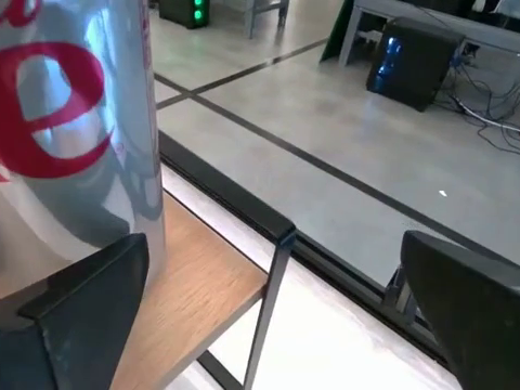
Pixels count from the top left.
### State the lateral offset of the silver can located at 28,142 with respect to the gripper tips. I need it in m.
Roughly 0.06 metres to the left.

